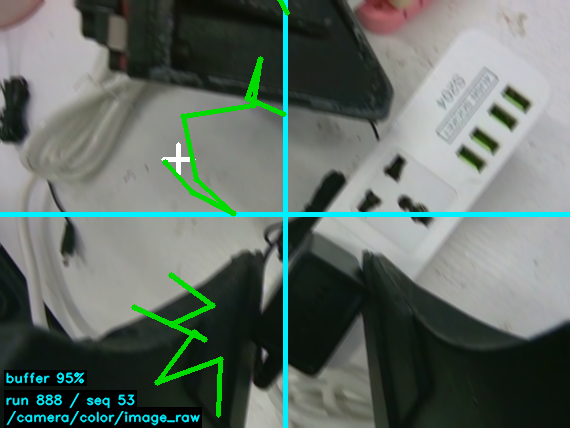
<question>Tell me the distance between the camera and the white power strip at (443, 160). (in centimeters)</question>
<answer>Approximately 15.8 centimetres.</answer>
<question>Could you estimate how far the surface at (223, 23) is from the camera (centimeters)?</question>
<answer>Maybe 11.3 centimetres.</answer>
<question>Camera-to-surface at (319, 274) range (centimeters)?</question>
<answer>Maybe 12.2 centimetres.</answer>
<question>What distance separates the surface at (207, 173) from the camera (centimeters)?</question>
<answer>Approximately 27.6 centimetres.</answer>
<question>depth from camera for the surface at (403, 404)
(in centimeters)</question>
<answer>Maybe 8.1 centimetres.</answer>
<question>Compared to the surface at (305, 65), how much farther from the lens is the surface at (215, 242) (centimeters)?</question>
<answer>Approximately 13.8 centimetres.</answer>
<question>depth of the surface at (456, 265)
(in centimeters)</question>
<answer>I'd say 21.1 centimetres.</answer>
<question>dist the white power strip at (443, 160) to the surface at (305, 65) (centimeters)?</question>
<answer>I'd say 7.3 centimetres.</answer>
